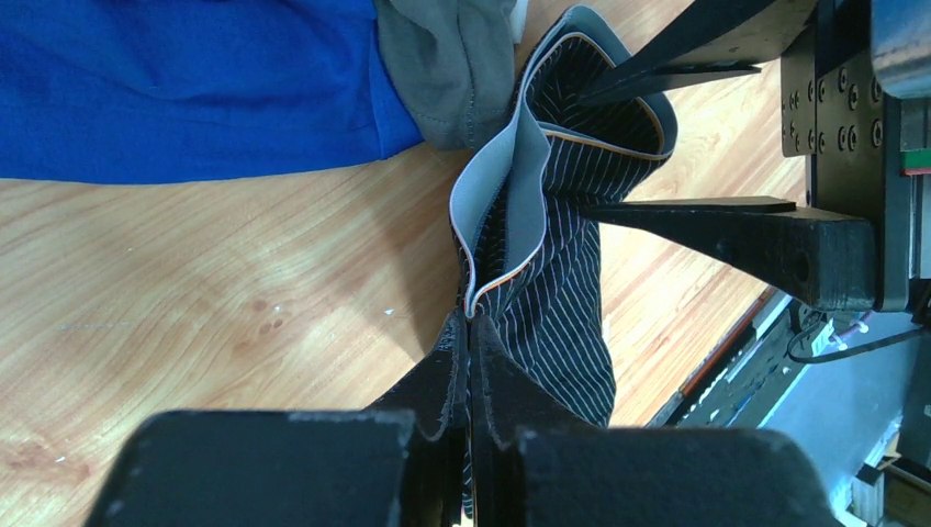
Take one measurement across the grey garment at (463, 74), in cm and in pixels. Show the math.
Real size ≈ 4.7 cm
Opposite edges: (389, 74), (514, 74)
Apparent size = 514 - 389 = 125 px
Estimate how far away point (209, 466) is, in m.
0.032
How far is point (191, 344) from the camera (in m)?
0.188
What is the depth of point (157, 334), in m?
0.181
